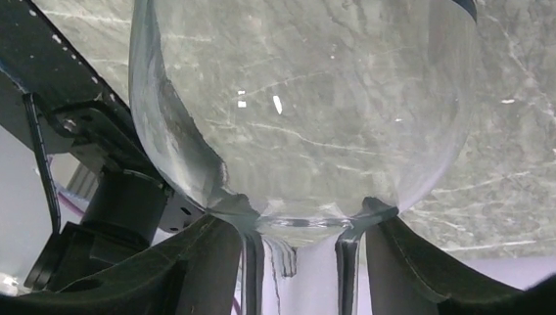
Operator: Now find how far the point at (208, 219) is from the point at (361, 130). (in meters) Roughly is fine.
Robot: 0.05 m.
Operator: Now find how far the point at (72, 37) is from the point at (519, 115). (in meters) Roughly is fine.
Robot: 0.31 m.
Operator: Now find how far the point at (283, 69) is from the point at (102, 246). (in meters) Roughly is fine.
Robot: 0.30 m.
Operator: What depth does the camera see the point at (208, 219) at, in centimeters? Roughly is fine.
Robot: 12 cm.
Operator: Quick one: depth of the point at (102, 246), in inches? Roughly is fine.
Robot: 13 in.
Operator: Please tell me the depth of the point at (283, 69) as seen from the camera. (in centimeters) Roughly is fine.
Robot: 8 cm.
